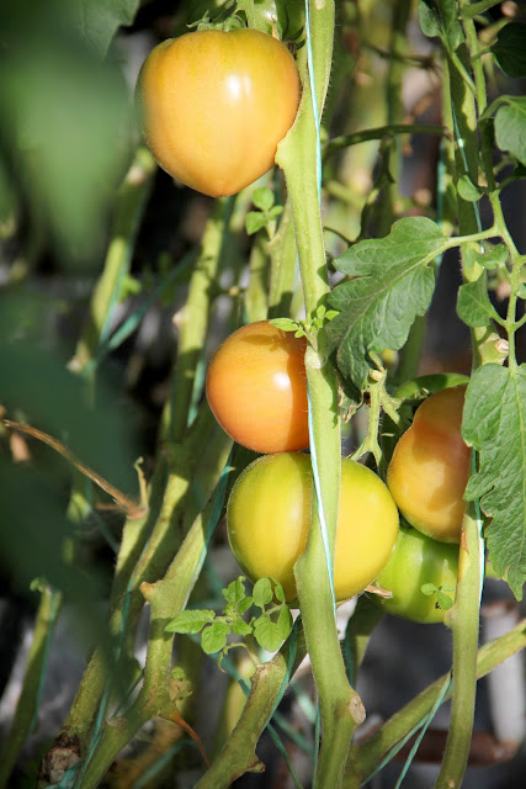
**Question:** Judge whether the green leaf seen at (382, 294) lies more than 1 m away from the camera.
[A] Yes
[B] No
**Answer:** [B] No

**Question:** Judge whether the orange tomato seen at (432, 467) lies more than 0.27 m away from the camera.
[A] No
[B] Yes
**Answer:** [B] Yes

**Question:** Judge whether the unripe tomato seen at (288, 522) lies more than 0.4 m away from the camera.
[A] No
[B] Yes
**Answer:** [B] Yes

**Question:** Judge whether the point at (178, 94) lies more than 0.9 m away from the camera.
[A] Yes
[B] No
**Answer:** [B] No

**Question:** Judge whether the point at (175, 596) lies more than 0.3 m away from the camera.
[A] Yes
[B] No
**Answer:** [A] Yes

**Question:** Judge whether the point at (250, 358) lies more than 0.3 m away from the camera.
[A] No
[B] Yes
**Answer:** [B] Yes

